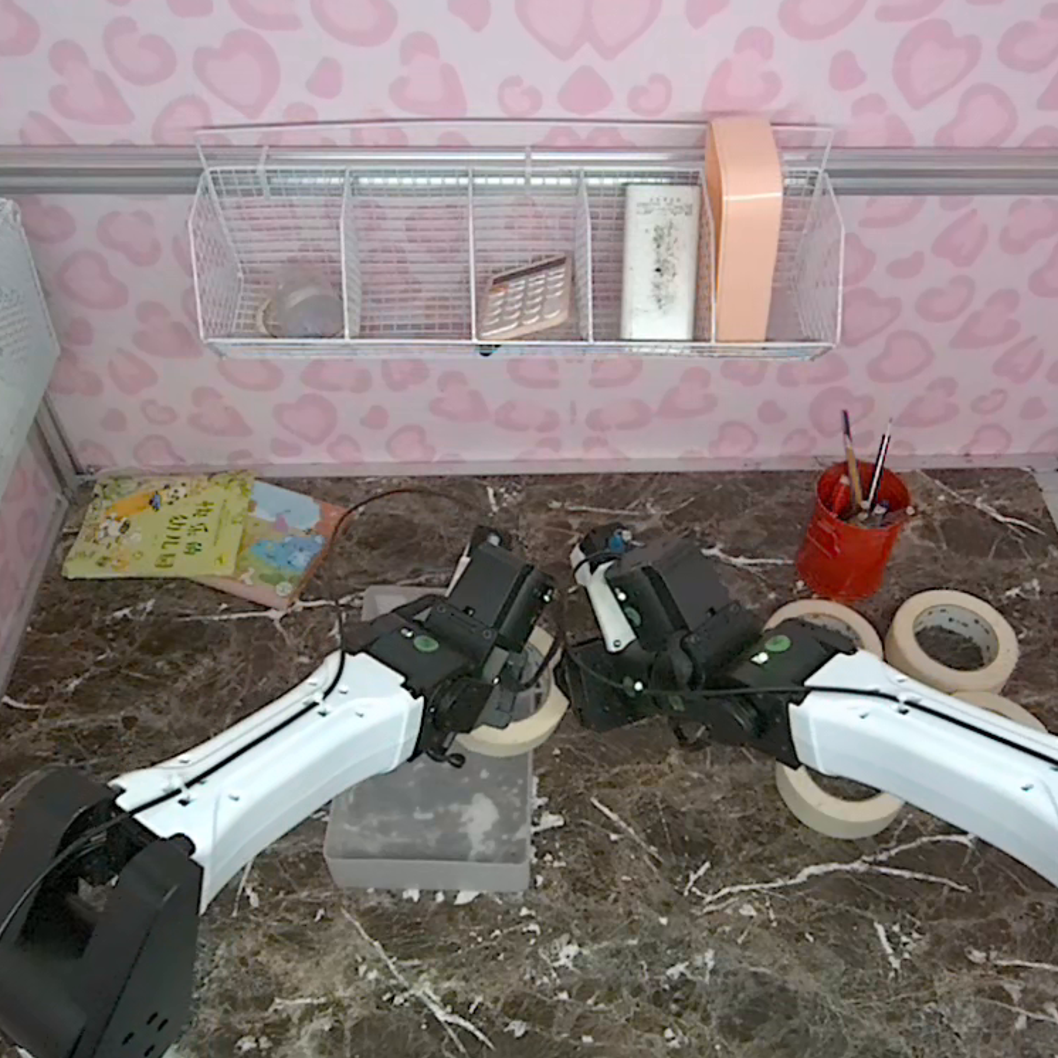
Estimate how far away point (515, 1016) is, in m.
0.848
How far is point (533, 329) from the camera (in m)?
0.916
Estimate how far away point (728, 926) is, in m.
0.894
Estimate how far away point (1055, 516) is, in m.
1.203
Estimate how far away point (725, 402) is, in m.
1.205
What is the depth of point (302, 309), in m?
0.944
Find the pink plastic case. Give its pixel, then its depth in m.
(742, 156), 0.833 m
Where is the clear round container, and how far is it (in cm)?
(302, 308), 94.4 cm
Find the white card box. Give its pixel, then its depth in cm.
(661, 223), 93.8 cm
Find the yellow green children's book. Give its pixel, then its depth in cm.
(197, 528), 118.0 cm
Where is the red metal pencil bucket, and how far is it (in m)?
(850, 529), 1.036 m
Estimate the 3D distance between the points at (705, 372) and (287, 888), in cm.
69.2
